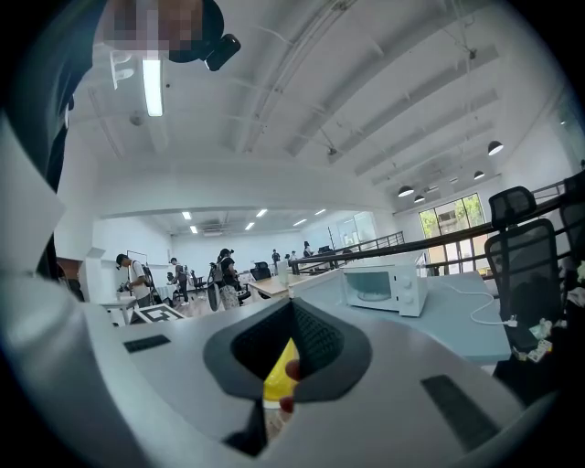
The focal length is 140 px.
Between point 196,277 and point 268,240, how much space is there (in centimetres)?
353.4

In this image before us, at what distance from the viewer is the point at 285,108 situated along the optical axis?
6.806ft

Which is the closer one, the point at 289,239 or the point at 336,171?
the point at 336,171

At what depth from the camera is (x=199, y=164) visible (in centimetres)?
225.5

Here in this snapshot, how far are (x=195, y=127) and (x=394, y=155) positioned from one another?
5.563m

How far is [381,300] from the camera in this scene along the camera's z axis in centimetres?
62.7

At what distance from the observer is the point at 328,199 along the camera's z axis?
152.53 inches

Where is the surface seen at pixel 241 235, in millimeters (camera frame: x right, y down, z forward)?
(-2160, 154, 5577)

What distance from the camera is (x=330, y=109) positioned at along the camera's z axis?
2.125m

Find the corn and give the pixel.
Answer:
[277, 380]

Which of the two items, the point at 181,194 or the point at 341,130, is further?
the point at 341,130

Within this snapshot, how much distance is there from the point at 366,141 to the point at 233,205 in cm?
400.1

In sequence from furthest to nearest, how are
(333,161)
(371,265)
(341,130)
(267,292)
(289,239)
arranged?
1. (289,239)
2. (333,161)
3. (341,130)
4. (267,292)
5. (371,265)

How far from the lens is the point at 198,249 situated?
532.3cm

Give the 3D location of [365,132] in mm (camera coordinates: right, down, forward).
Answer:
(1939, -2666, 3004)

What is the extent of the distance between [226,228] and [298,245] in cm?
315.7

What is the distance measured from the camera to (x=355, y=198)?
460.9 cm

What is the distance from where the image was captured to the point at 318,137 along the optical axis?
9.712ft
